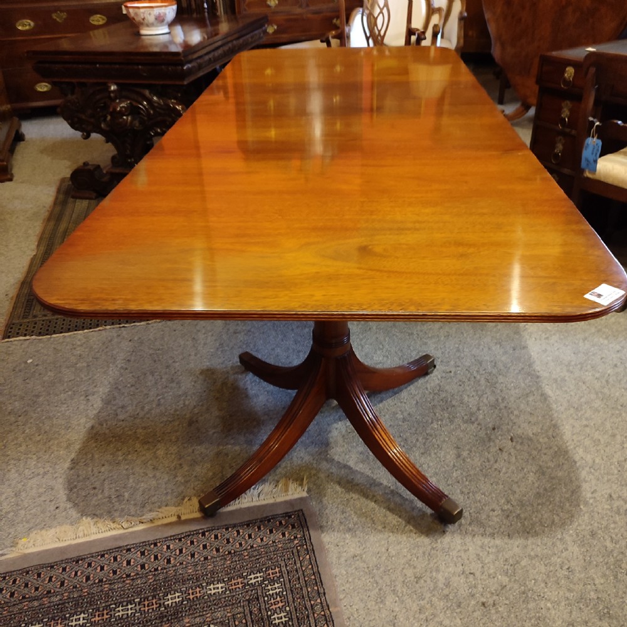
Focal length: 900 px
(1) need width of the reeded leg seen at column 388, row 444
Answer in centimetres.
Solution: It measures about 6.0 cm.
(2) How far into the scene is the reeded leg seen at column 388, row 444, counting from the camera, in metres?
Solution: 2.172 m from the camera.
